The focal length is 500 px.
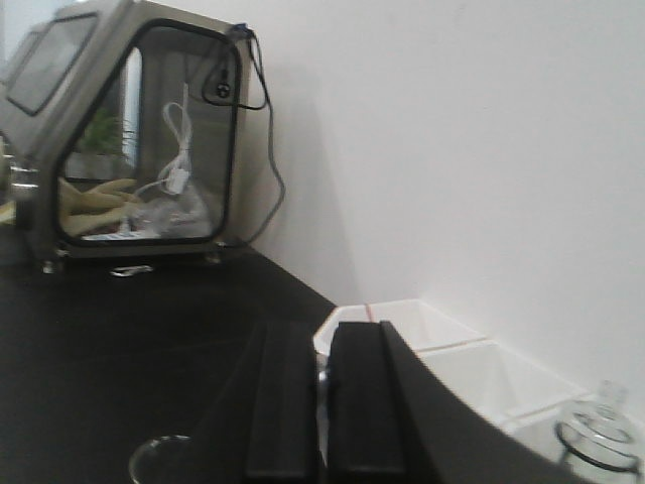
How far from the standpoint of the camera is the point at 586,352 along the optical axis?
26.63 inches

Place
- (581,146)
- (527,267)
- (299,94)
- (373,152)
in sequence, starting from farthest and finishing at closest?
(299,94) > (373,152) > (527,267) > (581,146)

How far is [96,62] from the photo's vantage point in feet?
3.23

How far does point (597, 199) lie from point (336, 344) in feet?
2.19

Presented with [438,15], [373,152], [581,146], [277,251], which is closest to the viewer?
[581,146]

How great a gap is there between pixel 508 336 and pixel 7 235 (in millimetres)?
1176

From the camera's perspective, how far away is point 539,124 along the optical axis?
722 mm

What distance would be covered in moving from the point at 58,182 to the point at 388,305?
0.69 m

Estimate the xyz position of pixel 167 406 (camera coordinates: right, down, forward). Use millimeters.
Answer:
(-210, 244, 680)

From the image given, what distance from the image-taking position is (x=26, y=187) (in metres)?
1.01

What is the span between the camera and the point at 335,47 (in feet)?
3.56

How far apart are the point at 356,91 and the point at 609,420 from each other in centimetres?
74.4

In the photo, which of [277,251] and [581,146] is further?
[277,251]

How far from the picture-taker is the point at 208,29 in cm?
107.1

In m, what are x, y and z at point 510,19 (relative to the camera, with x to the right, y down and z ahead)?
(0.283, -0.315, 0.754)

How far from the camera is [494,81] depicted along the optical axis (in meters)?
0.78

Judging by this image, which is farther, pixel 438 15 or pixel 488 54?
pixel 438 15

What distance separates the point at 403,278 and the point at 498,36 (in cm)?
44.3

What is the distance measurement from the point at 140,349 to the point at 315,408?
2.593 feet

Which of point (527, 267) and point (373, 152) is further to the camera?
point (373, 152)

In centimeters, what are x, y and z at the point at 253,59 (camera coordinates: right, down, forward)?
(-16.4, -39.9, 118.0)

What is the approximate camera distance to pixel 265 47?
1312 millimetres

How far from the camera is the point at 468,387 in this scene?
0.76 m
